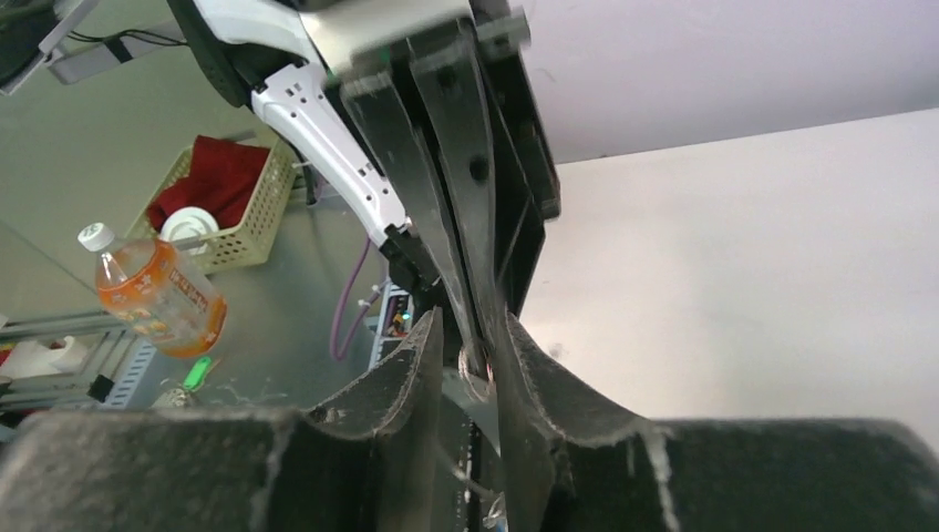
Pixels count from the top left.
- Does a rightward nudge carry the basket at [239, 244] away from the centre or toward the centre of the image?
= toward the centre
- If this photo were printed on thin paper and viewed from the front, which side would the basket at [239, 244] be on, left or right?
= left
